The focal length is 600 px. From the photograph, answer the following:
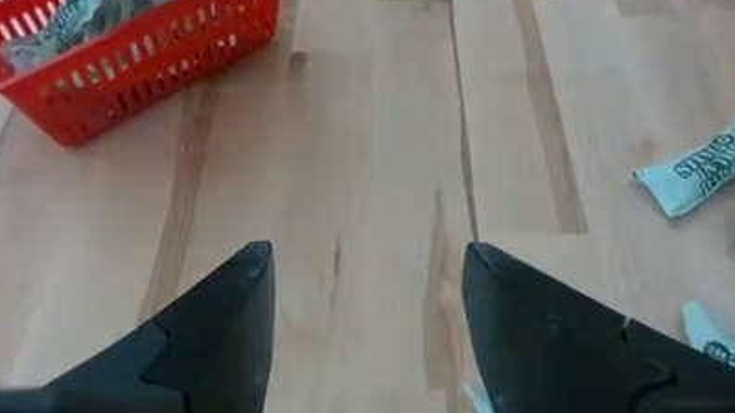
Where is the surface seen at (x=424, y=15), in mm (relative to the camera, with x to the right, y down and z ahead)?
(31, -105, 324)

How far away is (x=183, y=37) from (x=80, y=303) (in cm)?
12.5

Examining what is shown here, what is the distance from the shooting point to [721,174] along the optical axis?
0.25m

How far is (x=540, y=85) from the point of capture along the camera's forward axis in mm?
292

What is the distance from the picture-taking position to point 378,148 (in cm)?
27.2

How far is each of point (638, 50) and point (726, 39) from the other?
0.147ft

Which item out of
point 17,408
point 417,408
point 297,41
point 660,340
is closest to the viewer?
point 17,408

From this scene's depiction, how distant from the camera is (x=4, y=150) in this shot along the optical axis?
0.28m

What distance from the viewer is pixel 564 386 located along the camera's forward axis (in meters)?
0.07

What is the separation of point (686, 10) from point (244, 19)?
0.23 metres

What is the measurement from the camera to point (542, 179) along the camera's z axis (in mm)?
260

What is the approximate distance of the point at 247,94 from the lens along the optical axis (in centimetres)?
29.3

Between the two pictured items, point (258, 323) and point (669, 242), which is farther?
point (669, 242)

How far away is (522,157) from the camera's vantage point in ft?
0.88

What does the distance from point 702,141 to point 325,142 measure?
165mm

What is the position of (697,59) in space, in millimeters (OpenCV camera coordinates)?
(160, -72, 300)

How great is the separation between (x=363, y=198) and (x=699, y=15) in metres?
0.21

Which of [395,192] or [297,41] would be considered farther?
[297,41]

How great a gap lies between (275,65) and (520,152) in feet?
0.43

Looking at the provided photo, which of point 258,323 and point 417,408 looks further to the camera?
point 417,408

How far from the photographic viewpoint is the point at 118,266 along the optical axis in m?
0.24

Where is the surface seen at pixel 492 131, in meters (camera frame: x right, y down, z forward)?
(0.056, -0.034, 0.276)

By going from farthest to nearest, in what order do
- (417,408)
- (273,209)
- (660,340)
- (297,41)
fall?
(297,41), (273,209), (417,408), (660,340)
